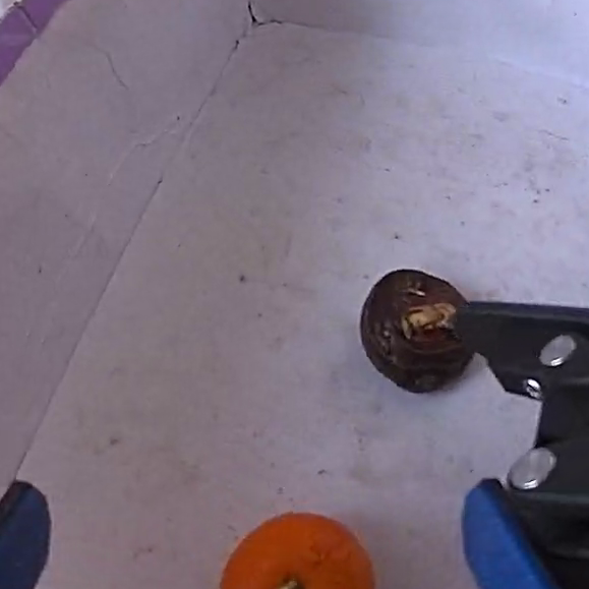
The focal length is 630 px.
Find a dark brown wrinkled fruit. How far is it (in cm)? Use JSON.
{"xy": [410, 311], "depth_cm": 20.4}
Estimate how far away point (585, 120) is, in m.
0.26
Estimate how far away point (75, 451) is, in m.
0.21
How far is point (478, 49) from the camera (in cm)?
28.4
